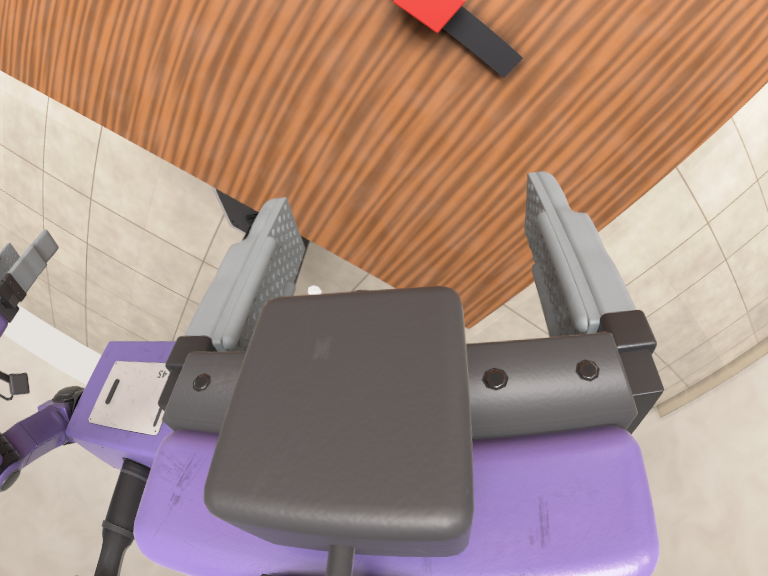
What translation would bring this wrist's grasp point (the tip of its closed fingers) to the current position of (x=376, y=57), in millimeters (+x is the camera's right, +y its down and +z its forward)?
(-19, -248, 263)

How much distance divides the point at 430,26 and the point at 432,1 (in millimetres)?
29

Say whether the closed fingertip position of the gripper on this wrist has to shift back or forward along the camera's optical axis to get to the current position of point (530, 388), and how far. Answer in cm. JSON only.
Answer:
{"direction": "back", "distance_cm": 9.0}

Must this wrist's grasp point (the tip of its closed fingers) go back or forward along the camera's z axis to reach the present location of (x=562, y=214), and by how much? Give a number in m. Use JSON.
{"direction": "back", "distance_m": 0.041}

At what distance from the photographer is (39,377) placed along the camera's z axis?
2.889m

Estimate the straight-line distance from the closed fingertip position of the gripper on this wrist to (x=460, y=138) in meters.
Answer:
0.384

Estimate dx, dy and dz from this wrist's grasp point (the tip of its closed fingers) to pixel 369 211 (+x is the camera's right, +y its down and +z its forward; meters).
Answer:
(-0.032, -0.085, 0.428)

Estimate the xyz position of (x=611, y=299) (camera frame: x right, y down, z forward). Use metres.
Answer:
(0.057, 0.003, 0.086)

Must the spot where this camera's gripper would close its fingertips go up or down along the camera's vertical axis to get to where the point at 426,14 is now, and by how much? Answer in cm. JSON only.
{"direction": "up", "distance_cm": 25.9}

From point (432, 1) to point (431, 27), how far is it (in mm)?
30

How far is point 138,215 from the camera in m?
1.657

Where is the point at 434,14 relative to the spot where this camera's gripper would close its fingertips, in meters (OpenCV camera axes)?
(0.044, -0.259, 0.188)

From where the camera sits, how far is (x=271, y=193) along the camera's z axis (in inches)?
22.39

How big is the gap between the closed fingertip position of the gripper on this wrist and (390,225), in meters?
0.449

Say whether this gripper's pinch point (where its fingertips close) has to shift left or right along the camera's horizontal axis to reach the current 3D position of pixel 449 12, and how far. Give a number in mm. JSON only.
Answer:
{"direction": "right", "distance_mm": 60}

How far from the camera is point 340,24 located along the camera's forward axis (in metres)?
0.390

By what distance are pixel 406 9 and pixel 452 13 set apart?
0.049 metres

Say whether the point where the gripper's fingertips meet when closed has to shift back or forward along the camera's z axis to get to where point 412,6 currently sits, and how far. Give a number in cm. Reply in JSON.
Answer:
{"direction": "forward", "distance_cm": 18.3}

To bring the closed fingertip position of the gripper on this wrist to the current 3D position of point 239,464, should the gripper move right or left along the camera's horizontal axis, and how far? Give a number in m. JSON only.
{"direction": "left", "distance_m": 0.026}

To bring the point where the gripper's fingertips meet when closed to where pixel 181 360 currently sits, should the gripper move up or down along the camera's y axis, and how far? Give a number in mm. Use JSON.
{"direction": "down", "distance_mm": 50}
